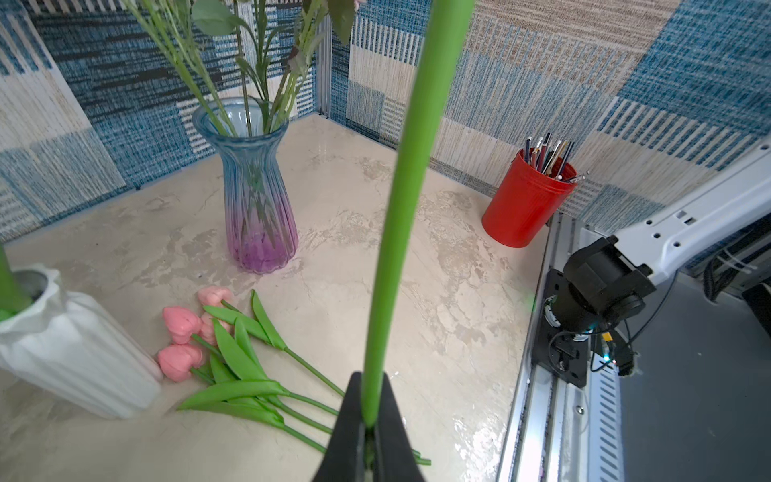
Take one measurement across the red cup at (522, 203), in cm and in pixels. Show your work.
Physical span ≈ 15.0 cm
Edge pixels: (498, 241), (543, 174)
Span in the image = √((543 − 498)² + (241 − 174)²) = 81 px
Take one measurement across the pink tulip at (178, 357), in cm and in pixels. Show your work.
Physical span ≈ 3.5 cm
Edge pixels: (167, 346), (190, 369)
Span in the image = √((190 − 167)² + (369 − 346)²) = 33 px
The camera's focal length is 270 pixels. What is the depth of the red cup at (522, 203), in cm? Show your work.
Distance from the camera = focal length × physical span / span in the image = 270 × 15.0 / 81 = 50.0 cm
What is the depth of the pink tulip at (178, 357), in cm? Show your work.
Distance from the camera = focal length × physical span / span in the image = 270 × 3.5 / 33 = 28.6 cm
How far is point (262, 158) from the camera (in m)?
0.311
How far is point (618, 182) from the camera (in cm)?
56.7
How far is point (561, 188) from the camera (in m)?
0.454
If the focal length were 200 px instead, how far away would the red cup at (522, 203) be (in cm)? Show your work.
Distance from the camera = focal length × physical span / span in the image = 200 × 15.0 / 81 = 37.0 cm
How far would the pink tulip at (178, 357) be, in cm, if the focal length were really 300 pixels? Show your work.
Distance from the camera = focal length × physical span / span in the image = 300 × 3.5 / 33 = 31.8 cm
